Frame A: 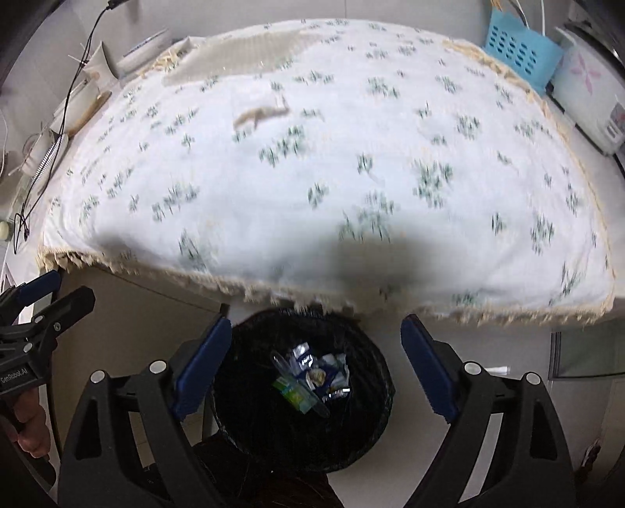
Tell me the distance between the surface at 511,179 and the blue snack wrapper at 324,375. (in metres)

0.491 meters.

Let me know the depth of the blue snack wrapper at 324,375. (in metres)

0.481 meters.

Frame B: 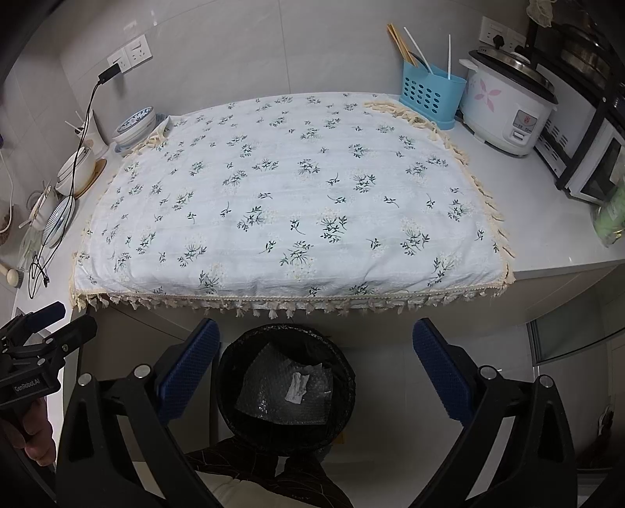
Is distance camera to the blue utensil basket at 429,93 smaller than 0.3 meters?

No.

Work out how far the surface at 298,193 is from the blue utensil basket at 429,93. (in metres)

0.395 meters.

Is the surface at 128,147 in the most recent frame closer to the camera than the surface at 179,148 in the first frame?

No.

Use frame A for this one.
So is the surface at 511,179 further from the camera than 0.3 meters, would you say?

No.

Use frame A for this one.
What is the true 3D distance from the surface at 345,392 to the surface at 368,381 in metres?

0.134 meters.

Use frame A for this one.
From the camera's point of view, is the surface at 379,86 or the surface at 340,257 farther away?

The surface at 379,86.

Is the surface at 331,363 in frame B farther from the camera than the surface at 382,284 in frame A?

Yes.

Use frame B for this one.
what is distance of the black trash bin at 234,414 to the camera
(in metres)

0.402 meters.

